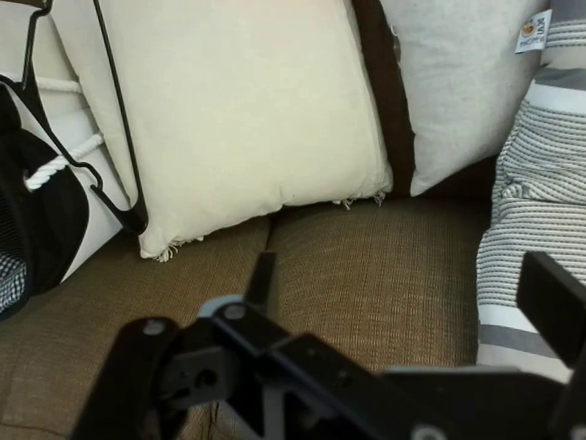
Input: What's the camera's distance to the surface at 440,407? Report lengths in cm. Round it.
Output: Roughly 8 cm from the viewpoint.
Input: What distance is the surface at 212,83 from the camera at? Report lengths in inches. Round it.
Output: About 24 in from the camera.
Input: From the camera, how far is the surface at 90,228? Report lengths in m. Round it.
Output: It's roughly 0.61 m from the lens.
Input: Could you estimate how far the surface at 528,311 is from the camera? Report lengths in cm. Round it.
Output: The depth is 15 cm.
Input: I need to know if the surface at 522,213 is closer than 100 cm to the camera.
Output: yes
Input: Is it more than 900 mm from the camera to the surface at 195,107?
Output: no
